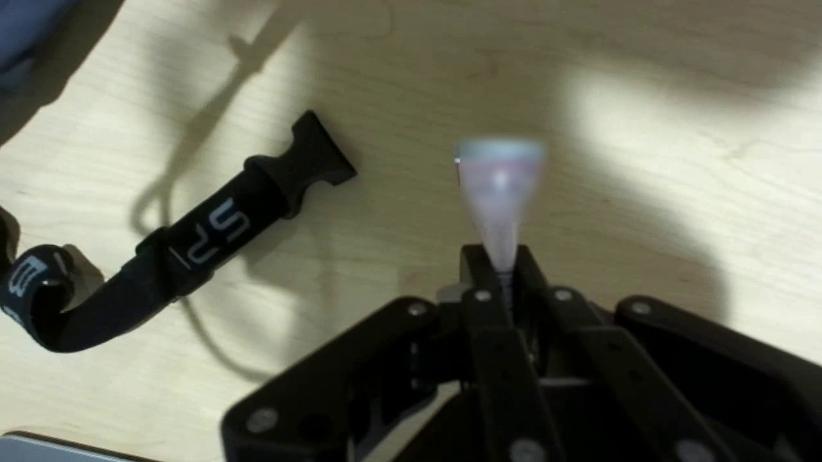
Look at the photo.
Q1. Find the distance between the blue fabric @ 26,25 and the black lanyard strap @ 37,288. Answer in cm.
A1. 10.1

